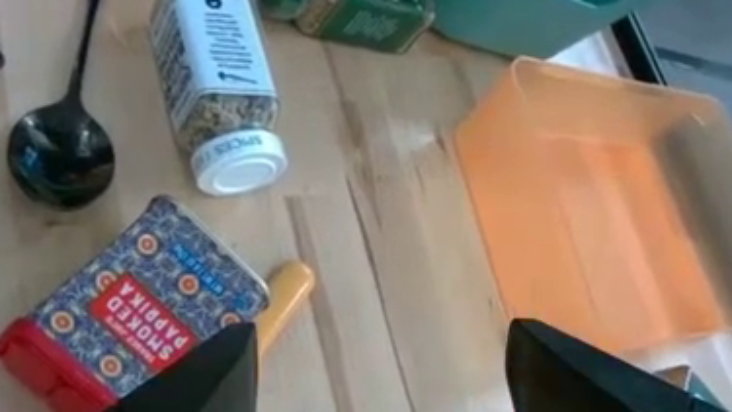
To get the red paprika tin at [131, 315] to the bagel-sesame jar at [211, 77], which way does it have to go in the frame: down or up?
up
Toward which side of the picture must the bagel-sesame jar at [211, 77] be pushed to come into line with the gripper?
right
Quick check: is the end effector to the right of the red paprika tin at [131, 315]?
yes
